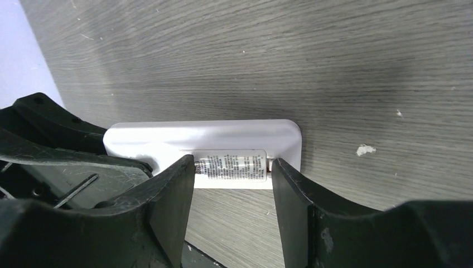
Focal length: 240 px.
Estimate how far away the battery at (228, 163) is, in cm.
15.2
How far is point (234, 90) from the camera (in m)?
0.18
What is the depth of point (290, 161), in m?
0.15
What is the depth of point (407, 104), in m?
0.11
